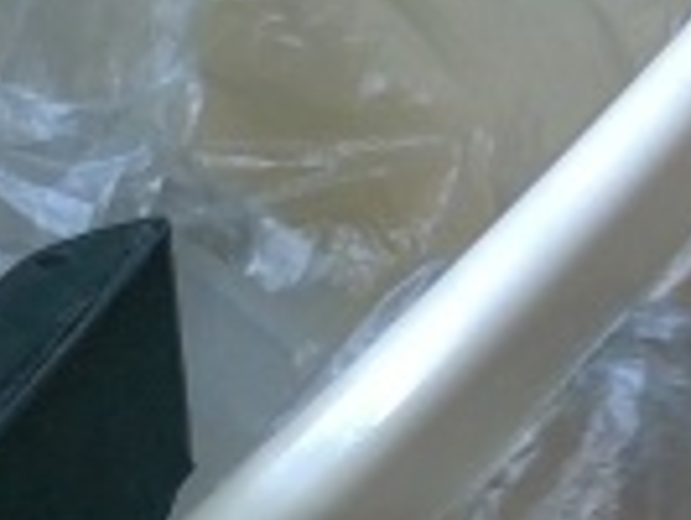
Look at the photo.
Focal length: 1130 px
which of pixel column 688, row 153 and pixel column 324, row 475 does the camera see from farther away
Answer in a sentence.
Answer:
Pixel column 688, row 153 is deeper.
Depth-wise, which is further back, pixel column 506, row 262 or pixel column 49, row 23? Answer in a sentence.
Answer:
Pixel column 49, row 23 is further.
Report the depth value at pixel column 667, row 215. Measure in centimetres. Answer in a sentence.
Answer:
It's roughly 11 cm from the lens.
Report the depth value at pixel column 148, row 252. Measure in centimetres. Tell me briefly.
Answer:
Close to 9 cm.
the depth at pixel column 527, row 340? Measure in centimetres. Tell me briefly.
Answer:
Estimated at 10 cm.
